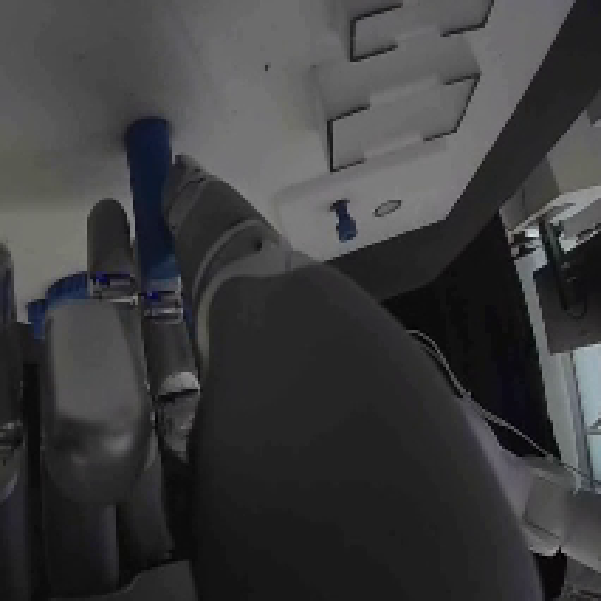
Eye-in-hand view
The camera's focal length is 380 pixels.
Which one is closer up, the spot at pixel (554, 198) or the peg near (148, 176)? Answer: peg near (148, 176)
Which one is closer up, the spot at pixel (162, 29) or the spot at pixel (55, 280)? Answer: spot at pixel (162, 29)
Which one is closer up, the spot at pixel (1, 156) or the spot at pixel (571, 269)? Answer: spot at pixel (1, 156)
